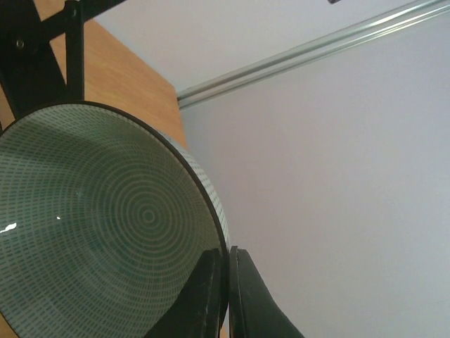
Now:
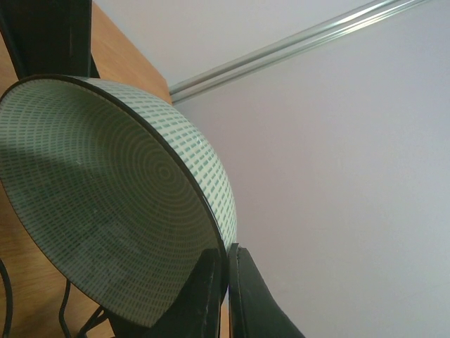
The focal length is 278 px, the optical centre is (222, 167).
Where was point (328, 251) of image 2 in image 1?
[327, 265]
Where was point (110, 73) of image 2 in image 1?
[116, 98]
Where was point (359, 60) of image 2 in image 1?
[377, 70]
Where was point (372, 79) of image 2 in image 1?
[389, 93]
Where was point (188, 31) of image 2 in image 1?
[197, 43]
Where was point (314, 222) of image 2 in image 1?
[315, 235]
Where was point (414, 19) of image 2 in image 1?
[444, 26]
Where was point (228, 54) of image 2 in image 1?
[240, 61]
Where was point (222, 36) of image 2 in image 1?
[233, 46]
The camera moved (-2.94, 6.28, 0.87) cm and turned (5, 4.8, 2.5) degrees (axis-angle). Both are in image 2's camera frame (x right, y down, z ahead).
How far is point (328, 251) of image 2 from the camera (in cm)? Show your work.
Same point in image 1: (327, 265)
Lens distortion: small
Without the rotation = (327, 265) rotated by (-5, -4.8, -2.5) degrees = (309, 286)
Disparity in y = 286 − 251 = 35 px
Pixels from centre = 286 − 167 = 119 px
Depth = (focal length × move down − pixels from centre × move ahead) ÷ disparity = (278 × 6.28 − 119 × 0.87) ÷ 35 = (1745.84 − 103.53) ÷ 35 = 1642.31 ÷ 35 = 46.9 cm
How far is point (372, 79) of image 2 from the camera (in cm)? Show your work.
Same point in image 1: (389, 93)
Lens distortion: small
Without the rotation = (389, 93) rotated by (-5, -4.8, -2.5) degrees = (353, 115)
Disparity in y = 115 − 79 = 36 px
Pixels from centre = 115 − 167 = -52 px
Depth = (focal length × move down − pixels from centre × move ahead) ÷ disparity = (278 × 6.28 − (-52) × 0.87) ÷ 36 = (1745.84 − (-45.24)) ÷ 36 = 1791.08 ÷ 36 = 49.8 cm
